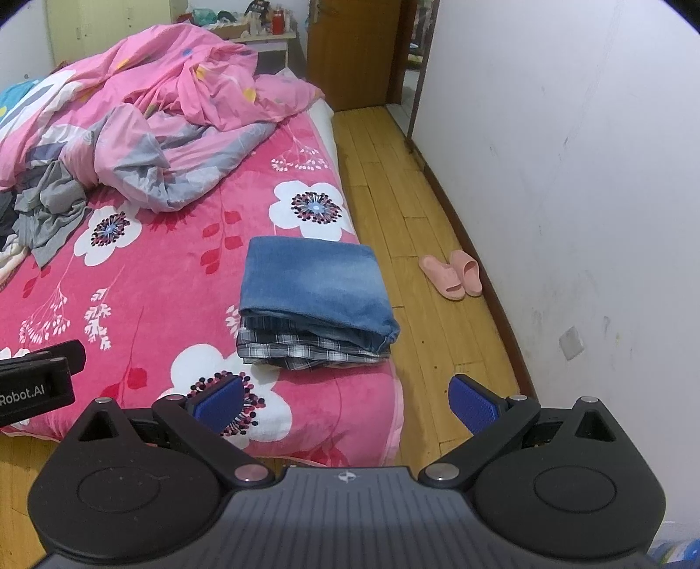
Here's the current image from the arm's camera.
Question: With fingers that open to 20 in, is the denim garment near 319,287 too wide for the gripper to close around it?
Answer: No

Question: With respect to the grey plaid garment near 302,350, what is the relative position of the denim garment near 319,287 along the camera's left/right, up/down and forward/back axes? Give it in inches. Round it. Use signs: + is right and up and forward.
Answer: [+1, +4, +1]

